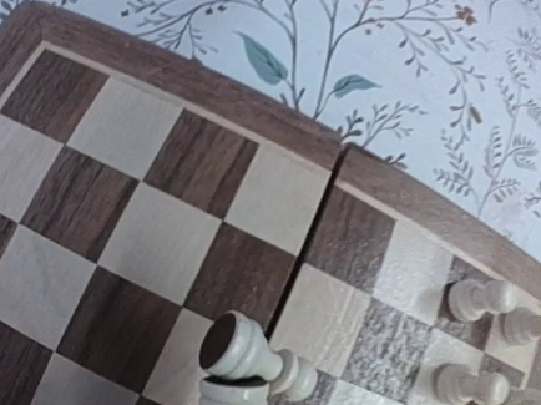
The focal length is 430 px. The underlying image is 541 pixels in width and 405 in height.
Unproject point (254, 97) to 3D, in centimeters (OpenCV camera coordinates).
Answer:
(-0.5, -3.8, 15.2)

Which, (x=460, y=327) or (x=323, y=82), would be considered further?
(x=323, y=82)

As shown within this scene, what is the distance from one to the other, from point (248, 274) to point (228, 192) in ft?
0.09

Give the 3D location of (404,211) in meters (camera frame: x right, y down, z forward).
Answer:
(0.051, 0.003, 0.156)

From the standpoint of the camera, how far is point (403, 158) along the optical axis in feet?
0.64

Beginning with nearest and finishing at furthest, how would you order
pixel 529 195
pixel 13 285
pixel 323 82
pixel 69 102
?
pixel 13 285, pixel 69 102, pixel 323 82, pixel 529 195

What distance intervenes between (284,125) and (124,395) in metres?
0.11

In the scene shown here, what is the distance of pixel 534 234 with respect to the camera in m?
0.21

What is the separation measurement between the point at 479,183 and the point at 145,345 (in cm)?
17.8

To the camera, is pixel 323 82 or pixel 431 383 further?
pixel 323 82

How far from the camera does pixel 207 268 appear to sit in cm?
13.1

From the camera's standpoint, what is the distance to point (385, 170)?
159 mm

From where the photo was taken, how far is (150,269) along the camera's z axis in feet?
0.41

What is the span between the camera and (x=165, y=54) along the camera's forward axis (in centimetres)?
14.8

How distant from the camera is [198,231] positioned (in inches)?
5.25

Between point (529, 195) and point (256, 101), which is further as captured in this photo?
point (529, 195)

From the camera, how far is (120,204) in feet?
0.42

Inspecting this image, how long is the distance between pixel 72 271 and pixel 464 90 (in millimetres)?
216

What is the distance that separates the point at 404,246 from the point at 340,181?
0.03 metres

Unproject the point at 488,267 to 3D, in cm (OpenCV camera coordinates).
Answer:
(9.2, 2.5, 16.2)

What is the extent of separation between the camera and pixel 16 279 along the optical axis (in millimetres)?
114

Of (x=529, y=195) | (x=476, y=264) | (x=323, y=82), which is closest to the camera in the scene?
(x=476, y=264)

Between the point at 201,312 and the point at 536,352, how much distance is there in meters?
0.15
